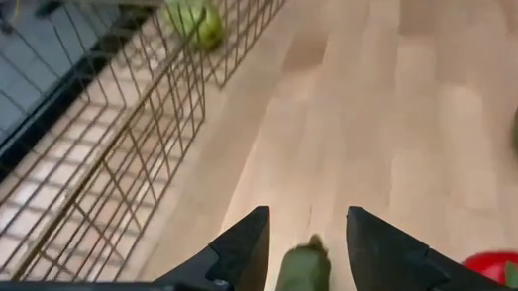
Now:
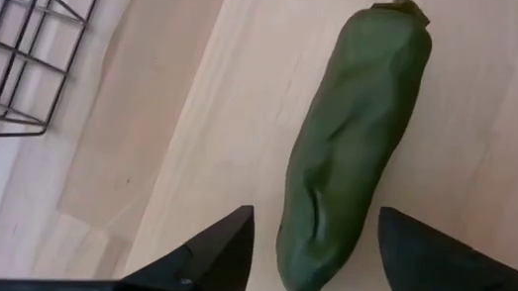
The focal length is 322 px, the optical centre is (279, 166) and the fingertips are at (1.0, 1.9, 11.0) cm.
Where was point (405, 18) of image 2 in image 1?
[316, 254]
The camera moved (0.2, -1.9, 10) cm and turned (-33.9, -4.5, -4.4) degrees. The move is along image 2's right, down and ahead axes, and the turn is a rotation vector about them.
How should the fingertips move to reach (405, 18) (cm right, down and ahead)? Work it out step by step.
In image 1: (316, 254)
Lens distortion: small
Corrected for the turn = (316, 254) rotated by (33.9, 4.5, 4.4) degrees = (344, 61)
Shift in x = 344 - 405 = -61 px
Pixels from centre = 344 - 279 = 65 px
Depth = (focal length * move right - pixels from centre * move ahead) / shift = (322 * 0.2 - 65 * 10) / (-61) = (64.4 - 650) / (-61) = -585.6 / (-61) = 9.6 cm
Right of the camera = (x - centre x) * depth / focal length = (405 - 279) * 9.6 / 322 = 3.8 cm
Down from the camera = (y - centre y) * depth / focal length = (18 - 166) * 9.6 / 322 = -4.4 cm
Offset = (right, down, depth) - fingertips = (3.8, -4.4, 9.6) - (1.0, 1.9, 11.0) = (2.8, -6.3, -1.4) cm
Between the fingers? no
